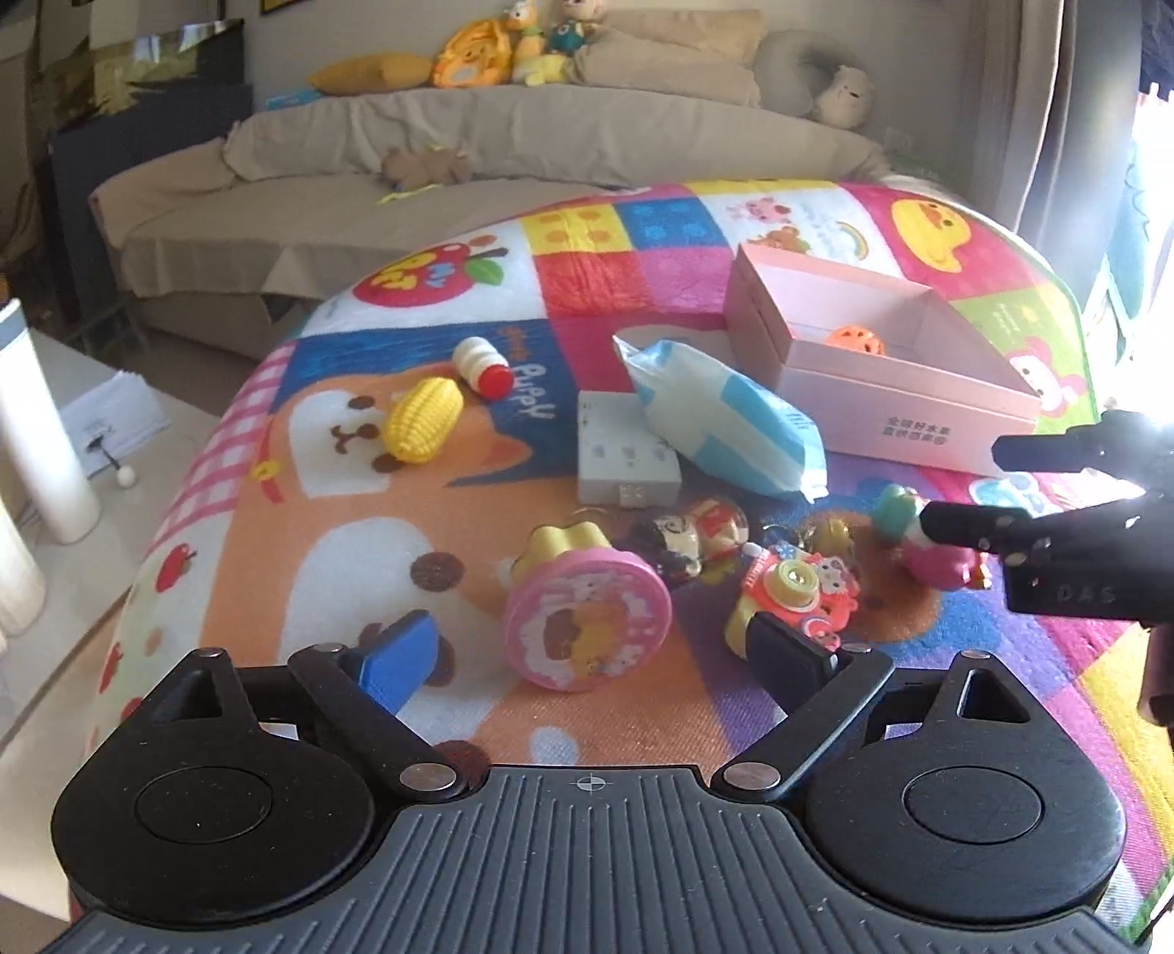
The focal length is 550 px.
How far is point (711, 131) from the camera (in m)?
1.077
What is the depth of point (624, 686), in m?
0.191
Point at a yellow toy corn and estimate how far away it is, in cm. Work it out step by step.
Position in the image: (422, 422)
Endpoints: (397, 403), (449, 434)
Size in pixels = sqrt((449 - 397)^2 + (434 - 403)^2) = 61 px
Real size ≈ 3.2 cm
Depth = focal length * real size / size in pixels = 550 * 3.2 / 61 = 28.9 cm
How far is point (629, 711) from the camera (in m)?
0.183
